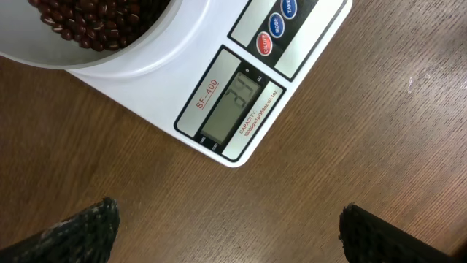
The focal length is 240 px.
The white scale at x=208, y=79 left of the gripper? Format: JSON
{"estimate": true}
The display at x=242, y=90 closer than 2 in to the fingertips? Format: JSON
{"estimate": false}
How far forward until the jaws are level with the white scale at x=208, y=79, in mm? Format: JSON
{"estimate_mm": 94}
